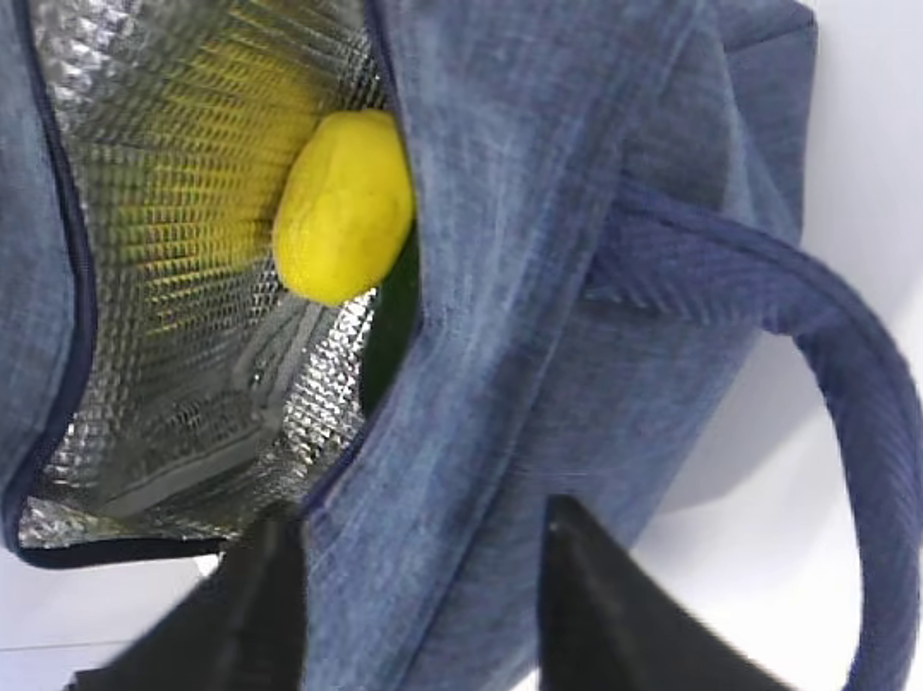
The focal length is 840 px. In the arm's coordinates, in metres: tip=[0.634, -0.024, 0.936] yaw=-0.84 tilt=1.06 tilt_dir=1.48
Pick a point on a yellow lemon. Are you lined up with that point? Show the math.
Yellow lemon: pixel (343, 206)
Where the gripper would land, going straight down: (877, 575)
Offset right in the picture ~ -0.117 m
Offset up in the picture ~ 0.123 m
Picture right, in the arm's axes = (cos(yaw), sin(yaw)) = (cos(-0.84), sin(-0.84)) = (0.667, -0.745)
Picture up, in the arm's axes = (-sin(yaw), cos(yaw)) = (0.745, 0.667)
Move = offset right * picture right + offset up * picture up = -0.117 * (0.667, -0.745) + 0.123 * (0.745, 0.667) = (0.014, 0.169) m
Target = tip + move = (0.634, -0.024) + (0.014, 0.169) = (0.648, 0.145) m
Distance to move = sqrt(0.014**2 + 0.169**2) = 0.170 m
Lined up (within 0.02 m)? 0.170 >= 0.02, so no
